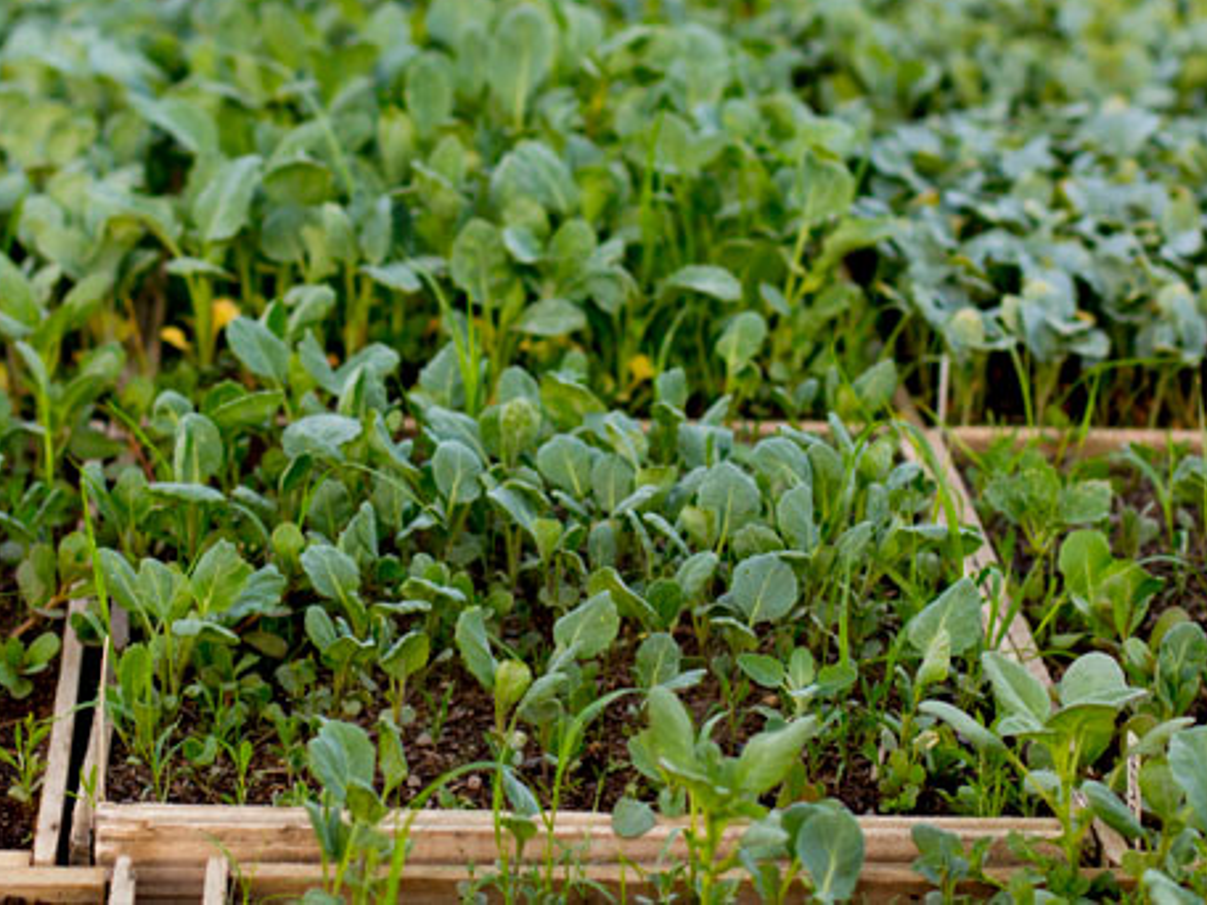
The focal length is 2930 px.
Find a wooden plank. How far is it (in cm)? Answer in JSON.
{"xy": [461, 834], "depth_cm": 123.7}
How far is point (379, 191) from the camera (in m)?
1.689
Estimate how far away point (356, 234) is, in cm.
164.9
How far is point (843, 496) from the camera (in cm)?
137.0
